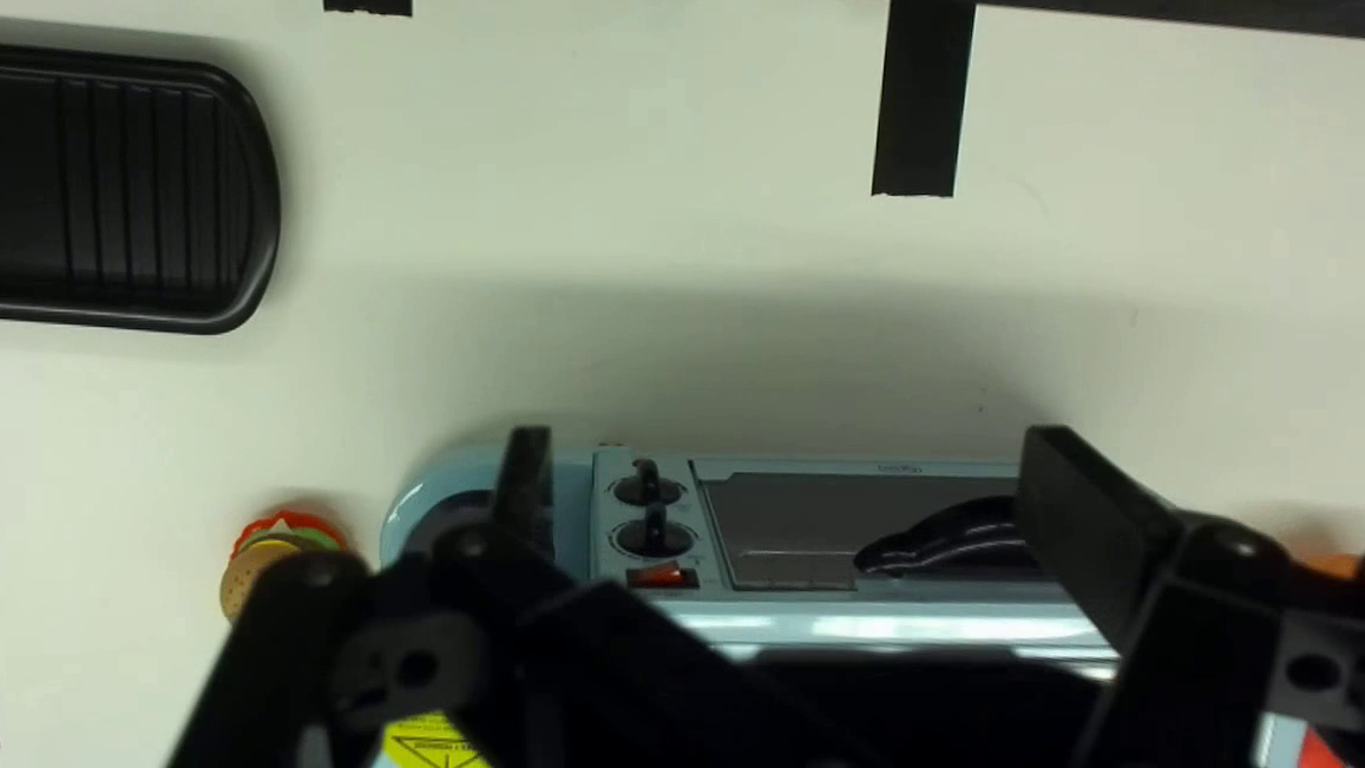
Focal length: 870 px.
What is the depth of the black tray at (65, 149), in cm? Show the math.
Physical span ≈ 15.2 cm
Opposite edges: (52, 321), (73, 52)
Span in the image = √((73 - 52)² + (321 - 52)²) = 270 px
Depth = focal length · physical span / span in the image = 870 · 15.2 / 270 = 49.0 cm
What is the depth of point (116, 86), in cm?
48.4
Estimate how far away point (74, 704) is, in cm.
59.8
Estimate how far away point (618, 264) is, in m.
0.526
